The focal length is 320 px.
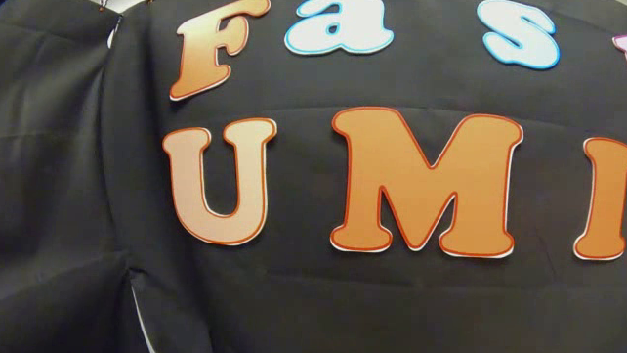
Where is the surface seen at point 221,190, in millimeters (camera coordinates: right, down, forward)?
(-215, 28, 709)

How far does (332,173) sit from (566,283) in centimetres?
57.1

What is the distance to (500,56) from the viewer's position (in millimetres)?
535

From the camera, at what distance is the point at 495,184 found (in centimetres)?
52.2

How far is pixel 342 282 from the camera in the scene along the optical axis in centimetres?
61.0

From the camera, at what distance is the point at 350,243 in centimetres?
60.0

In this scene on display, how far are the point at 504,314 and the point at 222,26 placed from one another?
40.43 inches

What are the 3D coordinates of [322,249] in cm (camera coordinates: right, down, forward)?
(1.8, 17.0, 62.3)

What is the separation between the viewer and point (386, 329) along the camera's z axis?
0.576 metres

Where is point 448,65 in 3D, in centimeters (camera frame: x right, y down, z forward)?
(25.9, -27.5, 56.4)

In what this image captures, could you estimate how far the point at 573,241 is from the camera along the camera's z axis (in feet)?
1.537

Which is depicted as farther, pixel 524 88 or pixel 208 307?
pixel 208 307

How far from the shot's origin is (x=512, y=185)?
0.516m

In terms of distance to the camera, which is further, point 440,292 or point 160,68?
point 160,68

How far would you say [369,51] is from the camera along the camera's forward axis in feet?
2.000

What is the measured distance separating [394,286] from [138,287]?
763mm

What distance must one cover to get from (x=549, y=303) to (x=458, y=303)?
217 millimetres

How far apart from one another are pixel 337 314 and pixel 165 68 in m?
0.849

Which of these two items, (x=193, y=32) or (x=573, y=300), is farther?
(x=193, y=32)

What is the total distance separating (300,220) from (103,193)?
0.616m

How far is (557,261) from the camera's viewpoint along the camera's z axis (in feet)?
1.562
